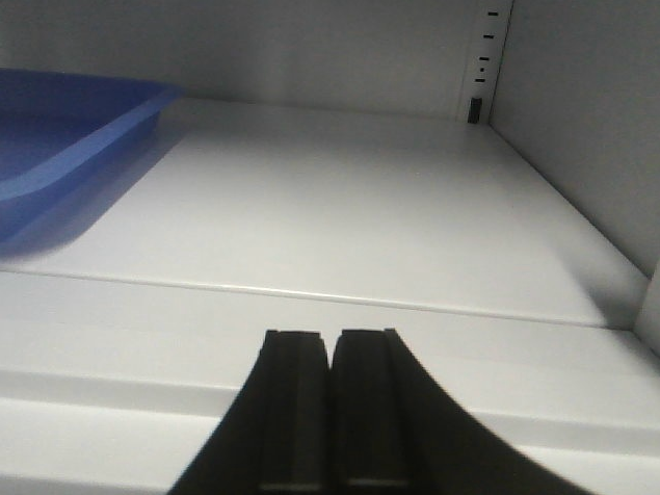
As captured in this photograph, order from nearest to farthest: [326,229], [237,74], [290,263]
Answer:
[290,263] < [326,229] < [237,74]

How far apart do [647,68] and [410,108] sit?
296mm

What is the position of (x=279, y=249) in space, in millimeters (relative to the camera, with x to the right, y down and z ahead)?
(-25, 1, 257)

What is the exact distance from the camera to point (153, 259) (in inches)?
9.33

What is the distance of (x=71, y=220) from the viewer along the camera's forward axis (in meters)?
0.263

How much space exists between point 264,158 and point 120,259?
0.171 m

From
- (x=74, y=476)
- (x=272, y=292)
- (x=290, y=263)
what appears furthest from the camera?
(x=290, y=263)

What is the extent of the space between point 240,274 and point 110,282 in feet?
0.176

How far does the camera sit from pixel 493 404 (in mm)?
169

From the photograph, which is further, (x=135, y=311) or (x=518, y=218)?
(x=518, y=218)

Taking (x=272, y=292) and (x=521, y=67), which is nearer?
(x=272, y=292)

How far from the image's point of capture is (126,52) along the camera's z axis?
20.80 inches

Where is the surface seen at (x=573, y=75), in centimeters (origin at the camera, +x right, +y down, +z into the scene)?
(17.0, -12.1, 35.9)

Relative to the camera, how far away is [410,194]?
340 millimetres

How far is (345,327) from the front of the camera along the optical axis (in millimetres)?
205

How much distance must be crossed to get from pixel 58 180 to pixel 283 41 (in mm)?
360

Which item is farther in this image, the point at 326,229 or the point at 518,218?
the point at 518,218

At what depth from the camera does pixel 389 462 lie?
7.3 cm

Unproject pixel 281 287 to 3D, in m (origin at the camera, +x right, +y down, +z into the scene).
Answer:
(-0.021, 0.018, 0.226)

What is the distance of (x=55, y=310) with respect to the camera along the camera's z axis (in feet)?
0.647

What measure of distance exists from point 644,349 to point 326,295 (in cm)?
12.9

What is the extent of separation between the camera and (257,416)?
0.268 ft

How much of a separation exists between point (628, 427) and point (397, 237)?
0.142 metres
